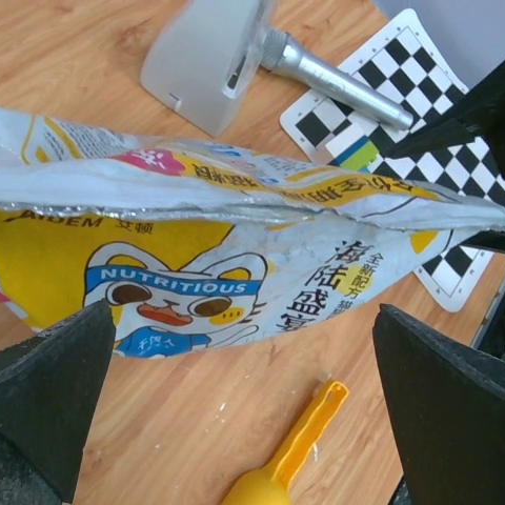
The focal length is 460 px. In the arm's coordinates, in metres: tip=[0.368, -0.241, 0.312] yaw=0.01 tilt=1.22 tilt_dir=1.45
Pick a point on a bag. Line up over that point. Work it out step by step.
Bag: pixel (234, 242)
Where the gripper would land: (172, 345)
Gap right in the picture ≈ 0.009 m
Gap up in the picture ≈ 0.037 m
Picture right, in the arm's axes = (cos(yaw), sin(yaw)) = (cos(0.01), sin(0.01)) = (1.000, 0.010)
Picture up, in the arm's axes = (-sin(yaw), cos(yaw)) = (-0.010, 1.000)
Move = gap right * picture right + gap up * picture up = 0.009 * (1.000, 0.010) + 0.037 * (-0.010, 1.000) = (0.009, 0.037) m
New position = tip + move = (0.368, -0.241) + (0.009, 0.037) = (0.377, -0.204) m
Distance to move = sqrt(0.009^2 + 0.037^2) = 0.038 m
Lined up before moving (within 0.02 m)? 0.038 >= 0.02, so no
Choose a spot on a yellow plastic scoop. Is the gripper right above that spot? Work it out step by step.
Yellow plastic scoop: pixel (262, 486)
Where the gripper would land: (172, 345)
Gap right in the picture ≈ 0.125 m
Gap up in the picture ≈ -0.101 m
Picture right, in the arm's axes = (cos(yaw), sin(yaw)) = (cos(0.01), sin(0.01)) = (1.000, 0.010)
Picture up, in the arm's axes = (-sin(yaw), cos(yaw)) = (-0.010, 1.000)
Move = gap right * picture right + gap up * picture up = 0.125 * (1.000, 0.010) + (-0.101) * (-0.010, 1.000) = (0.126, -0.100) m
New position = tip + move = (0.368, -0.241) + (0.126, -0.100) = (0.494, -0.341) m
Distance to move = sqrt(0.126^2 + (-0.100)^2) = 0.161 m
Lined up (within 0.02 m)? 0.161 >= 0.02, so no
